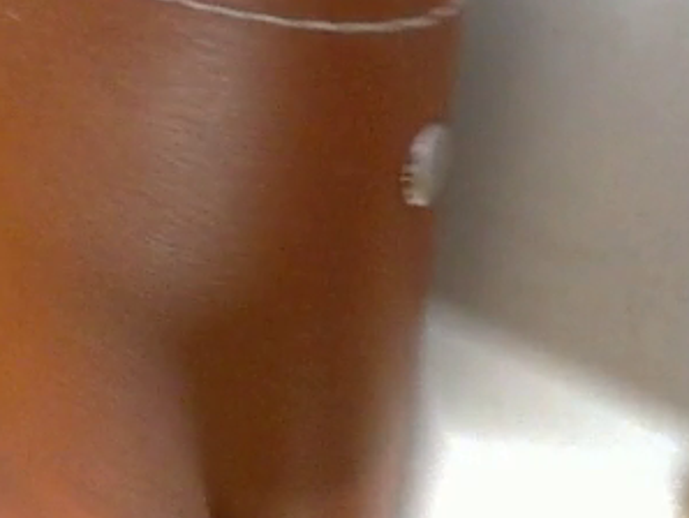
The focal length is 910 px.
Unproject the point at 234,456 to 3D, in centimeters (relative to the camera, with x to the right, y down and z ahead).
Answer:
(-1.0, 1.9, 8.8)

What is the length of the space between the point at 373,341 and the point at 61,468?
4.4 cm

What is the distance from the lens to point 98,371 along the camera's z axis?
0.299 ft

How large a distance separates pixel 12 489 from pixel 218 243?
0.191 feet

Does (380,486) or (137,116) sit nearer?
(137,116)

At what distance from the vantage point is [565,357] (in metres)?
0.09

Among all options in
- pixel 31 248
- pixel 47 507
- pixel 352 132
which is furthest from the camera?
pixel 47 507

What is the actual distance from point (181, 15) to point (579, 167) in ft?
0.12

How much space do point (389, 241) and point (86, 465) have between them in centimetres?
4.7

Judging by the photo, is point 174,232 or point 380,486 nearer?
point 174,232

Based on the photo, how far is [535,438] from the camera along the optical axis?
0.10 m

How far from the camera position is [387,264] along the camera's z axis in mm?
77

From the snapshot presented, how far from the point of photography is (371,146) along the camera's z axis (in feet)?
0.22

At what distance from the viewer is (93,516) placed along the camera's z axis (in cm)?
10.6

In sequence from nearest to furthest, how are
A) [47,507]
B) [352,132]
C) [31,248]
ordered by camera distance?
[352,132]
[31,248]
[47,507]

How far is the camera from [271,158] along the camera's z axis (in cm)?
6.8

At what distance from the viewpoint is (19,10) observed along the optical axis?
2.90 inches

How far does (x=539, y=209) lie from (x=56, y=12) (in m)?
0.04

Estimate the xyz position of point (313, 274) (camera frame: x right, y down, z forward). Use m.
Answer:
(-0.002, 0.001, 0.074)

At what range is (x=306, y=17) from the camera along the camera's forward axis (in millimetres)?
62

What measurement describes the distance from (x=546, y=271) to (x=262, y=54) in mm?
38

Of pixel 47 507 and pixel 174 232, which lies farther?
pixel 47 507

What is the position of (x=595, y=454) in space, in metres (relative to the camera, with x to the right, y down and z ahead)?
(0.027, 0.021, 0.094)
